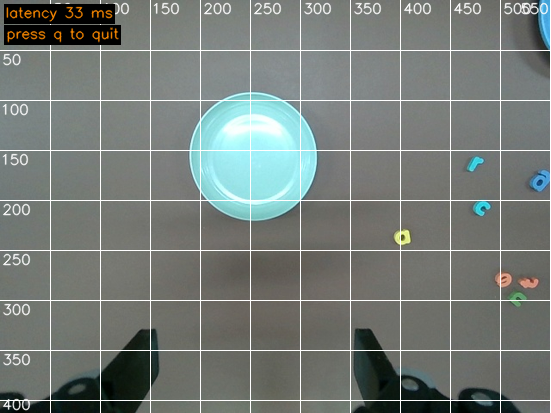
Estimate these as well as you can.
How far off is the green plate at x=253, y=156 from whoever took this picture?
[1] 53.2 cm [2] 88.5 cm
[1] 53.2 cm
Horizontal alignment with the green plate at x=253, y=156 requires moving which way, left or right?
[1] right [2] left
[2] left
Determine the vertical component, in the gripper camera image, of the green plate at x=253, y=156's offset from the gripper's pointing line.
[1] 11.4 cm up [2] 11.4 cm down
[1] 11.4 cm up
